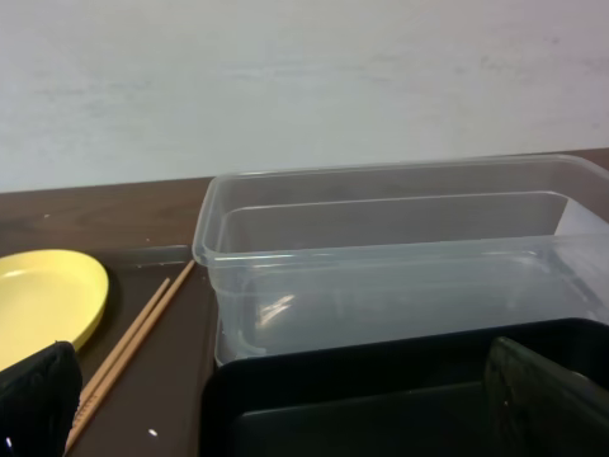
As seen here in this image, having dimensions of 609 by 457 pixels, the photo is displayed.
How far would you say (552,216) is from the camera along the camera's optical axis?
372 mm

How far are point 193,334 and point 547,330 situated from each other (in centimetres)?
25.2

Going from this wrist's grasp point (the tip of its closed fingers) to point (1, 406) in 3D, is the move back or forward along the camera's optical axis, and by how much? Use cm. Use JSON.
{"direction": "back", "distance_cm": 2.5}

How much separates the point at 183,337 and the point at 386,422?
0.166 m

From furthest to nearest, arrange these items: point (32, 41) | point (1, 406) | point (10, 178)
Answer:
point (10, 178) > point (32, 41) > point (1, 406)

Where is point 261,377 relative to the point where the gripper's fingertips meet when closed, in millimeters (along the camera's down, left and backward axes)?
(58, 19, -159)

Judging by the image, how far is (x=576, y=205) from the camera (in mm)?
350

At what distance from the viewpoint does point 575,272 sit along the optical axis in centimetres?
28.6

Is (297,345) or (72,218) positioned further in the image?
(72,218)

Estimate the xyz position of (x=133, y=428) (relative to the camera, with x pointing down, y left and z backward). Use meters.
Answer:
(0.129, 0.111, -0.258)

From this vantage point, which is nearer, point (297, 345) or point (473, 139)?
point (297, 345)

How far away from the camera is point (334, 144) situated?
59.1 cm

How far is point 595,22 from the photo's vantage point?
1.781 ft

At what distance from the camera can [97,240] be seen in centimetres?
45.5

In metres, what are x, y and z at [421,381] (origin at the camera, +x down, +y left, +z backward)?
(0.100, -0.076, -0.274)

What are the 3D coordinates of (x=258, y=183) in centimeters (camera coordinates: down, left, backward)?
(-3.7, 3.9, -34.0)

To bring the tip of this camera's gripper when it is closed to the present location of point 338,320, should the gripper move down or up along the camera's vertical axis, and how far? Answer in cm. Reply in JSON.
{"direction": "down", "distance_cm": 2.9}

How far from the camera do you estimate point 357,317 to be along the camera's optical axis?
0.287m

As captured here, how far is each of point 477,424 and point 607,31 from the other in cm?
55.0

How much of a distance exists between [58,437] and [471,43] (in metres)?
0.597

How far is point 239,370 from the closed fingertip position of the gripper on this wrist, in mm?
166

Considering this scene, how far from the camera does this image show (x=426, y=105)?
576 millimetres

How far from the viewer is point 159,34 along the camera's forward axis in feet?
1.623

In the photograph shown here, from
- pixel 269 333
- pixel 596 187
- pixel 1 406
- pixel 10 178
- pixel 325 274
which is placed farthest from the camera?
pixel 10 178

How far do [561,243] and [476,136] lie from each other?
1.275ft

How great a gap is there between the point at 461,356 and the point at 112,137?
508mm

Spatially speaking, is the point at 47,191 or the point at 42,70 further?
the point at 47,191
